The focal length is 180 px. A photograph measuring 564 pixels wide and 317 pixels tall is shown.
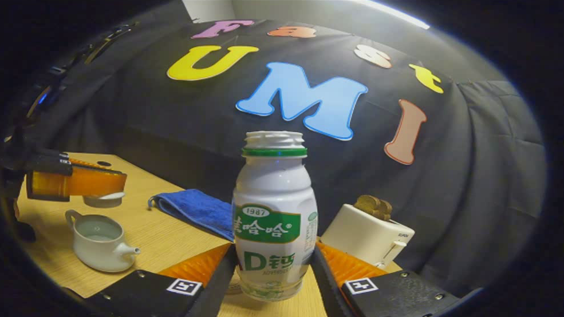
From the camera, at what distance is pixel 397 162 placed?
492mm

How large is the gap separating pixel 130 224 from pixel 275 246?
0.905ft

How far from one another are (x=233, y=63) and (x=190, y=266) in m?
0.66

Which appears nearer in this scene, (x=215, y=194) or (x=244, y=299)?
(x=244, y=299)

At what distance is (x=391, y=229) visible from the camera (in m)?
0.27

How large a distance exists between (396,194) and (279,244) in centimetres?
57.6

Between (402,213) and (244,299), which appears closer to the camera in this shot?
(244,299)

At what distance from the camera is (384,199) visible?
0.49m

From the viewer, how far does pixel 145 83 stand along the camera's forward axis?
45.4cm

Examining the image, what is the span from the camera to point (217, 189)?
1.645 feet

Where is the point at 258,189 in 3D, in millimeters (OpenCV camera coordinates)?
(-13, 20, 96)

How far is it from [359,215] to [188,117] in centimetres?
61.2

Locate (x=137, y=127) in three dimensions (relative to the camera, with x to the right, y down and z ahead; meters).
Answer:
(-0.574, -0.184, 0.502)

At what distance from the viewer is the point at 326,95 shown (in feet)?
1.65

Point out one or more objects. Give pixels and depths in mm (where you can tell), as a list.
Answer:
- white teapot (99,246)
- teapot lid (103,199)
- blue towel (191,209): 312 mm
- water bottle (275,220)
- toaster (366,235): 297 mm
- table (164,237): 207 mm

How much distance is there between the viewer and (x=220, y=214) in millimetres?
361

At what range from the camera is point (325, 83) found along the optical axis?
505 millimetres

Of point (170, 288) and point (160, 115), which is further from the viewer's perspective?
point (160, 115)
